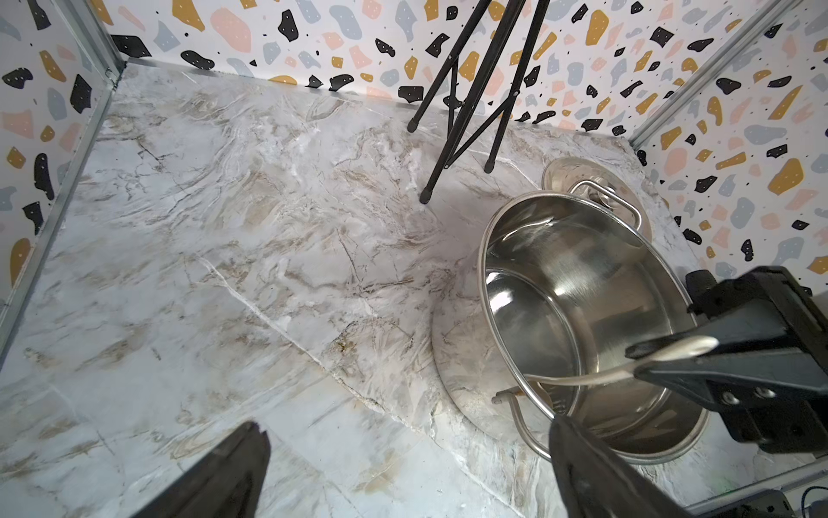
[request] Test item: indicate whether the steel stockpot located at (560,269) is located left or right of the gripper.
A: right
B: left
[reply] A
